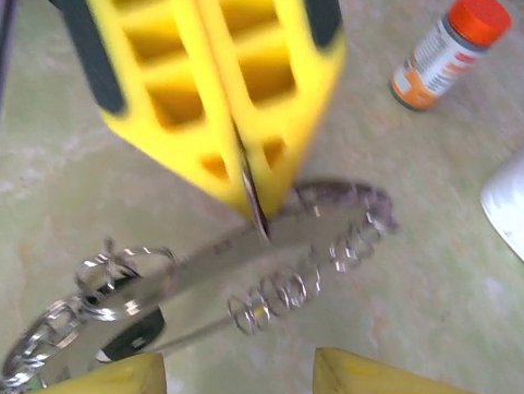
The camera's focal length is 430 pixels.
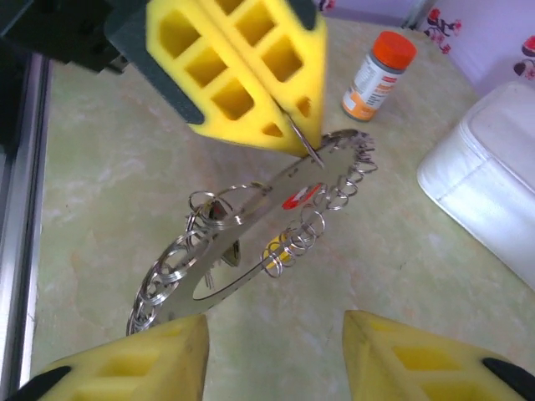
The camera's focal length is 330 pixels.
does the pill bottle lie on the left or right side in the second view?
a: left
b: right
b
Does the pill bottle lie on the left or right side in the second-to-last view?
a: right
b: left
a
